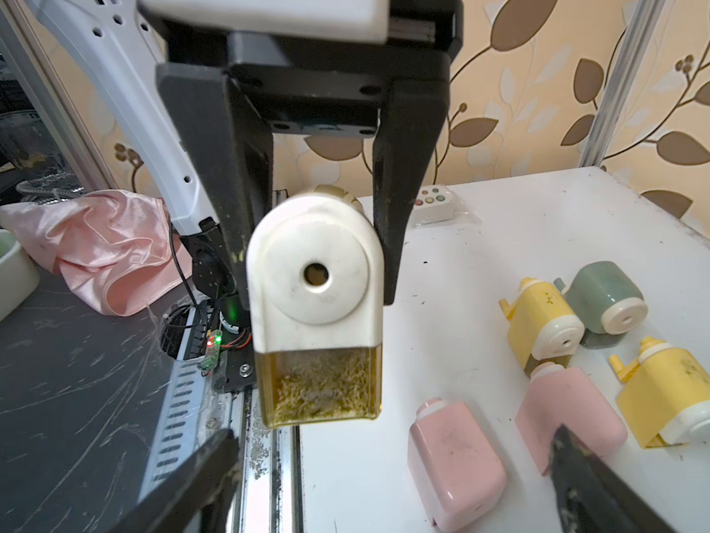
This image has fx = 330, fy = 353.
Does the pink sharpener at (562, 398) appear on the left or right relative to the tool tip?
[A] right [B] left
[A] right
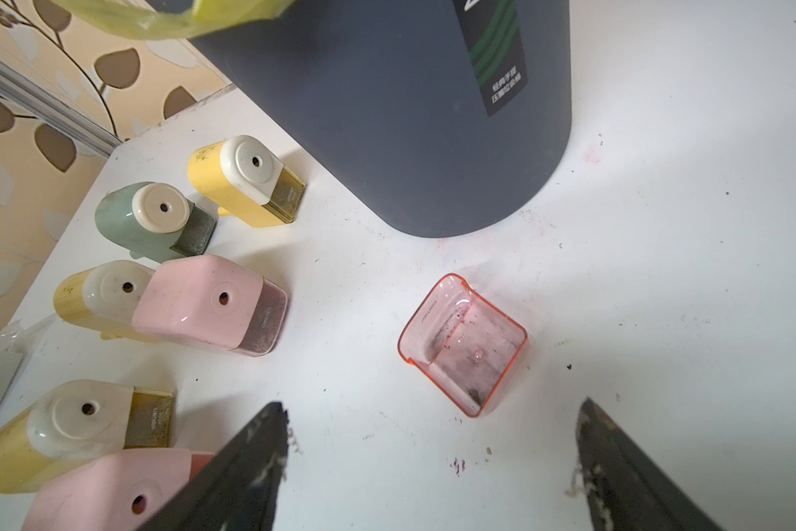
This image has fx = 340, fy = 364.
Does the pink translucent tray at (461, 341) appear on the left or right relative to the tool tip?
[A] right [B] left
[A] right
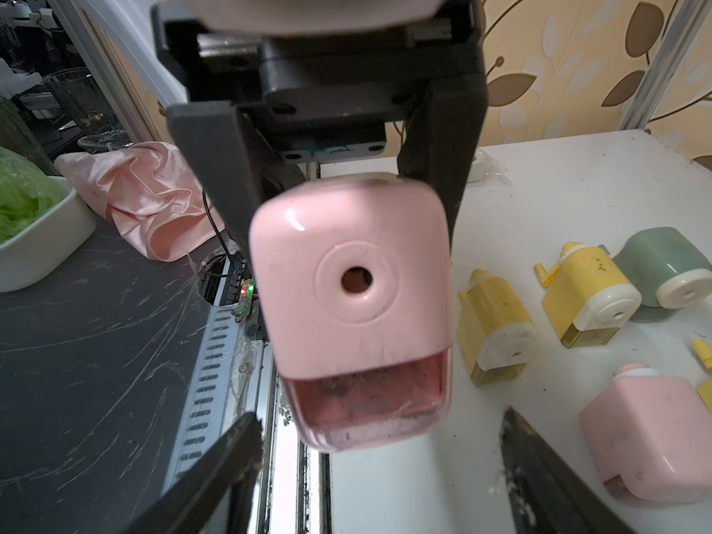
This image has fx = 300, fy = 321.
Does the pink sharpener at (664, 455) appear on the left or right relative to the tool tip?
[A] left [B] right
[B] right
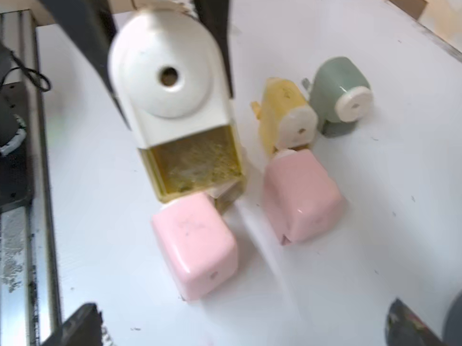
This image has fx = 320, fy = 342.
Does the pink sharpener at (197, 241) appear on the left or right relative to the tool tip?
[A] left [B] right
[A] left
